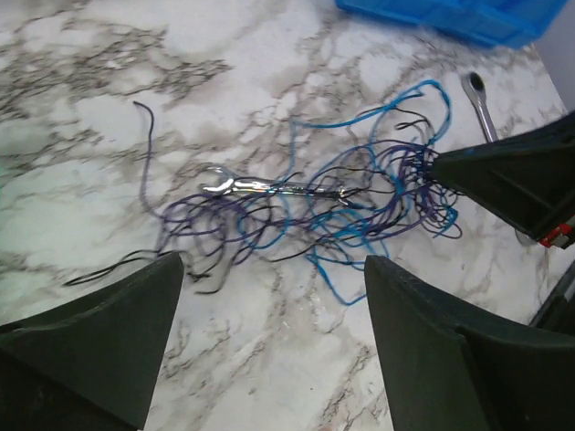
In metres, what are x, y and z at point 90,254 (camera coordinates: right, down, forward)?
(-0.121, 0.024, 0.219)

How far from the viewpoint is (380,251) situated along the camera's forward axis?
32.7 cm

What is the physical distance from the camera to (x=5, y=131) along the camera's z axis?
214mm

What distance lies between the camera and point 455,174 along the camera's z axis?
0.831 ft

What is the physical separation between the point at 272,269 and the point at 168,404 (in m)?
0.112

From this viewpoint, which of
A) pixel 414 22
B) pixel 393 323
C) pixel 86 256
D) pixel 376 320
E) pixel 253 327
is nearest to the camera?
pixel 393 323

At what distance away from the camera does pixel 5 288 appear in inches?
7.71

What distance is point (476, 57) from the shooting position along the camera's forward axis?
0.489 metres

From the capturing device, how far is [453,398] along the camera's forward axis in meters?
0.074

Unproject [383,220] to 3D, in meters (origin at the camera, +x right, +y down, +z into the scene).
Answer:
(0.091, 0.005, 0.335)

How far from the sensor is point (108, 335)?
90mm

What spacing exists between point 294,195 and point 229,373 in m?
0.143

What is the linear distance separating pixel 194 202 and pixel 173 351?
0.101 metres

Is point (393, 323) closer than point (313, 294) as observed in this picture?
Yes

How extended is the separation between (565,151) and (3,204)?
335 mm

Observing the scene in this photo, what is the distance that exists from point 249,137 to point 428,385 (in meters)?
0.240

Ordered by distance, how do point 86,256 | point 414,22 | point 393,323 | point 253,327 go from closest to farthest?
point 393,323 → point 86,256 → point 253,327 → point 414,22

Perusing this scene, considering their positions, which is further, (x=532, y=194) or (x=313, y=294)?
(x=313, y=294)

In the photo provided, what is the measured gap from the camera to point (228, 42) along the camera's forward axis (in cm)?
30.5

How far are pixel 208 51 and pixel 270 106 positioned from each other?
66 mm

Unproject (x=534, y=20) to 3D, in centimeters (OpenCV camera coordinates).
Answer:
(32.7, -25.8, 46.9)

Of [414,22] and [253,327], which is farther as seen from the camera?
[414,22]

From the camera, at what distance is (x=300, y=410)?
25.6 cm
